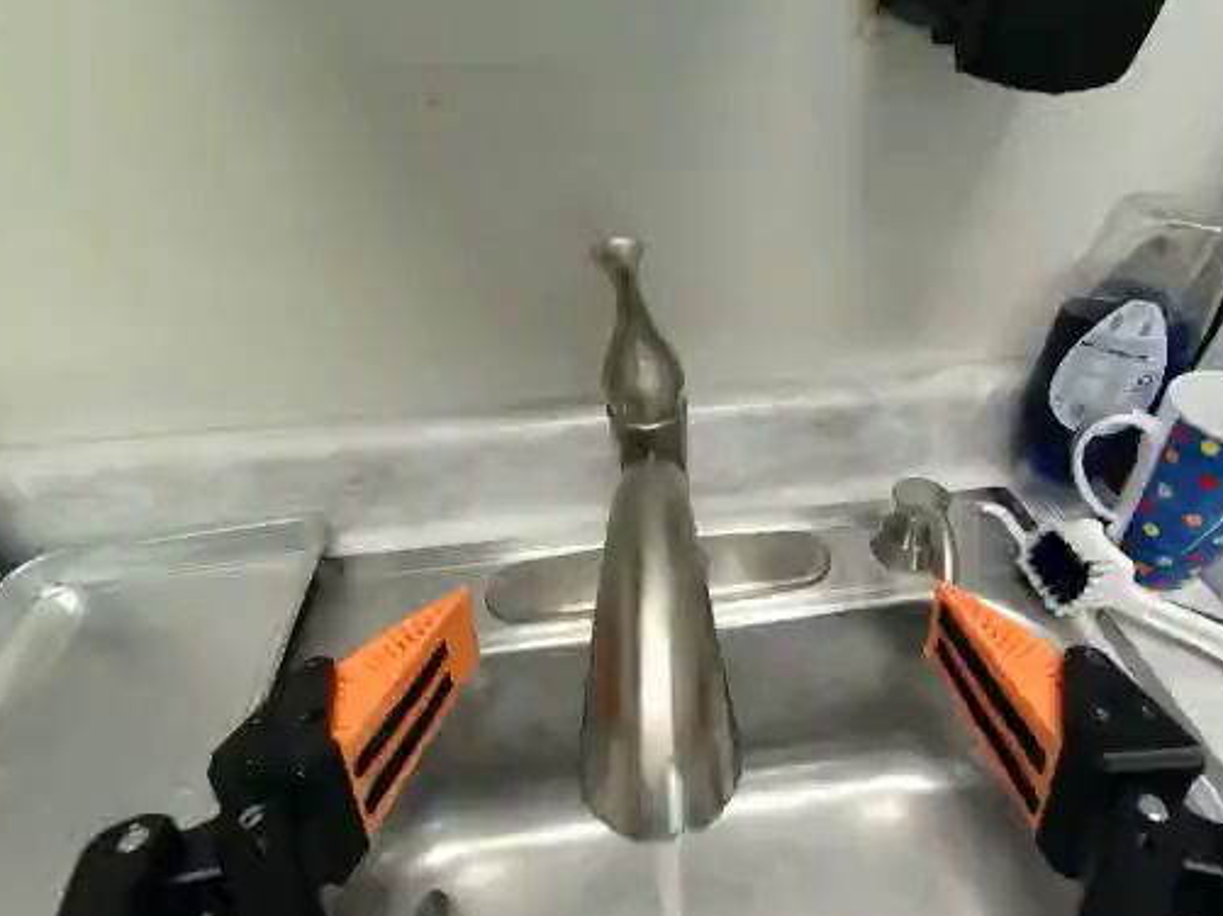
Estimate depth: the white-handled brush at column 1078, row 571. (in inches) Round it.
The camera is 16 in from the white-handled brush at column 1078, row 571.

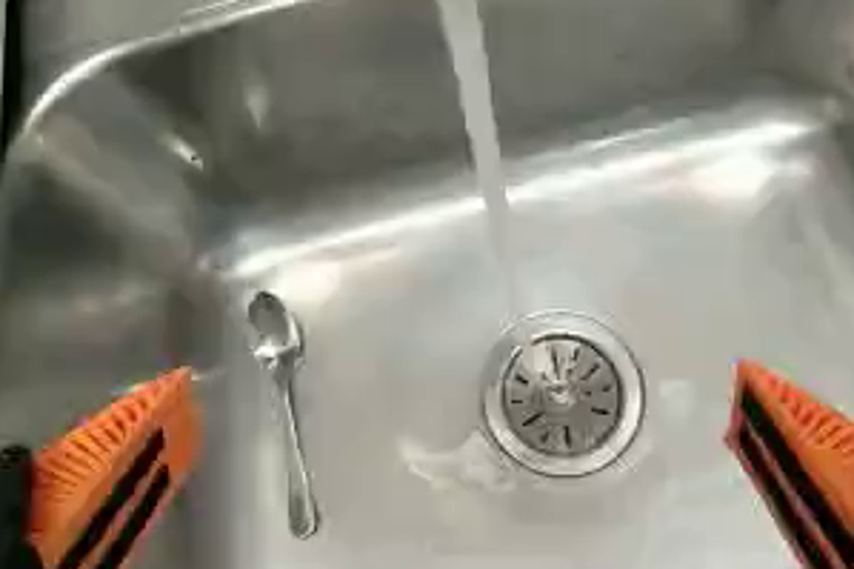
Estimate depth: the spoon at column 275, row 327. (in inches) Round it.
The camera is 20 in from the spoon at column 275, row 327.

